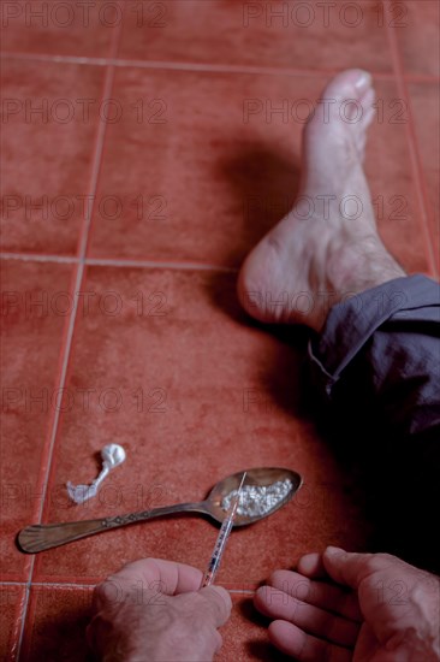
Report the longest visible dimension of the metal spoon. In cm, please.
19.4 cm
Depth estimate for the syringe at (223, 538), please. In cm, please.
74.8 cm
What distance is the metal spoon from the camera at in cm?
77.0 cm
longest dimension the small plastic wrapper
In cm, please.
5.0 cm
